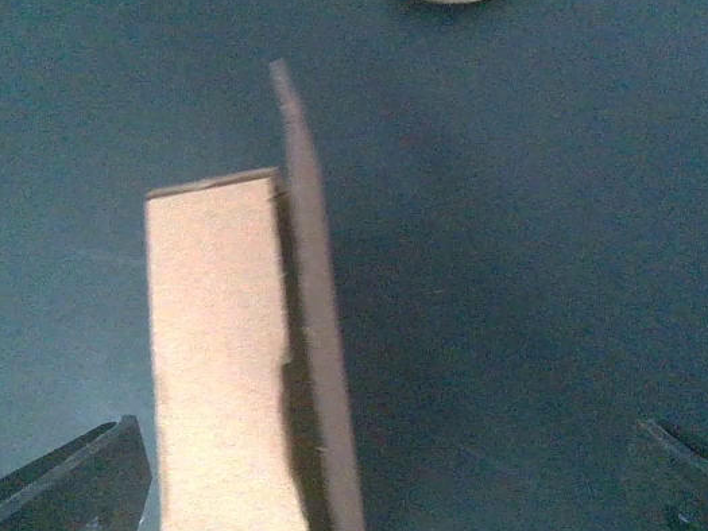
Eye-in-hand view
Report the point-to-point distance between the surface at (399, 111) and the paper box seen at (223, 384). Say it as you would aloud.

One hundred ninety-seven millimetres

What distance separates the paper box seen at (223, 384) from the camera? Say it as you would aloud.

One hundred eighty millimetres

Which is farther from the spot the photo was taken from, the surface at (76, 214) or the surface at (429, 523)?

The surface at (76, 214)

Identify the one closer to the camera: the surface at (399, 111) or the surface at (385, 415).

The surface at (385, 415)

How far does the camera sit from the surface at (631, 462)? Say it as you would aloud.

Ninety-two millimetres

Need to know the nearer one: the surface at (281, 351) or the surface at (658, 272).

The surface at (281, 351)

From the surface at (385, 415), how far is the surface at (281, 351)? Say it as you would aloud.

One hundred seven millimetres

